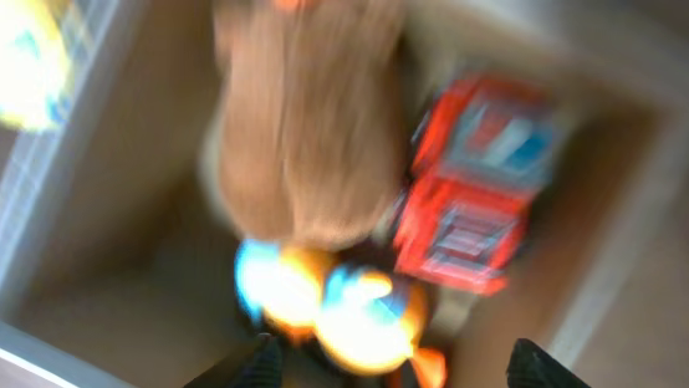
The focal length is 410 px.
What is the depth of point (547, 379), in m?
0.074
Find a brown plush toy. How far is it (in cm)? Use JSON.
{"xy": [314, 136], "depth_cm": 16.2}
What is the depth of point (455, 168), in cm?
18.3
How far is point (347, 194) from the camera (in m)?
0.168
